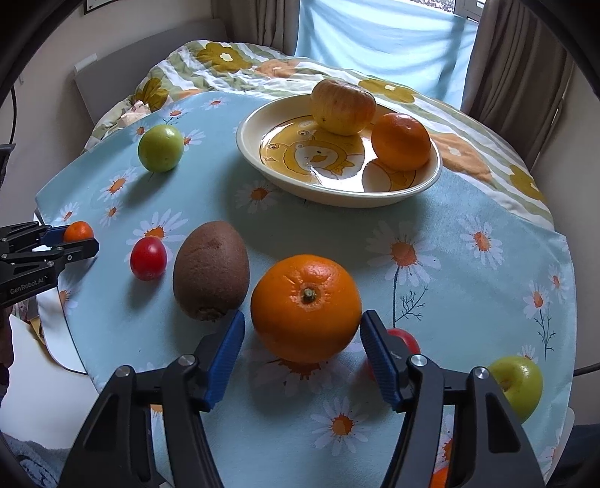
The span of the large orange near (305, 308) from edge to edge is 5.4 centimeters.
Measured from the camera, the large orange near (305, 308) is 9.8 centimeters away.
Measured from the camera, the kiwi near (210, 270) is 11.8 centimeters away.
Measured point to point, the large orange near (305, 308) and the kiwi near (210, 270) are 5.6 centimeters apart.
